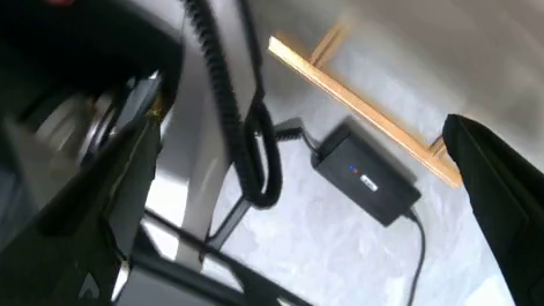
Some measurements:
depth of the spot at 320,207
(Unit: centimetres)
79.2

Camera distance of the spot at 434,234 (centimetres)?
81.1

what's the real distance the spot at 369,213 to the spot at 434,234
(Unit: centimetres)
15.5

